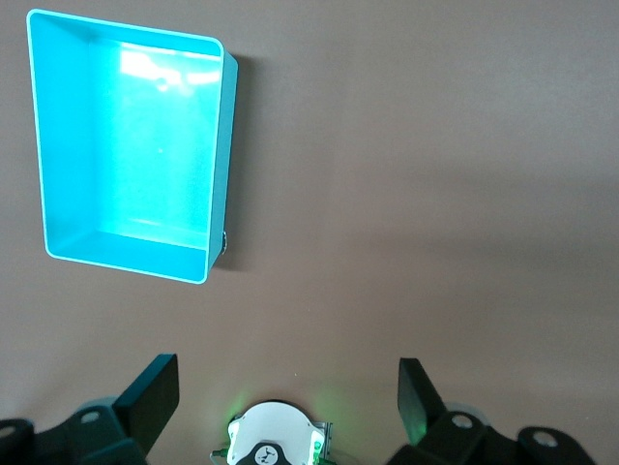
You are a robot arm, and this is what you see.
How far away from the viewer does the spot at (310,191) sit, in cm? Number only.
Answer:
58.5
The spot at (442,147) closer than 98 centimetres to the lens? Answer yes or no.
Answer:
Yes
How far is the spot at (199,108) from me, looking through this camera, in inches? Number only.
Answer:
22.0
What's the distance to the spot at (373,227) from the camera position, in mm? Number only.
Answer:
595
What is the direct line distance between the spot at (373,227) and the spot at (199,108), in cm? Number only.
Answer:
32.2
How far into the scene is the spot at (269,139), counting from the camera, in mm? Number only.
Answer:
565
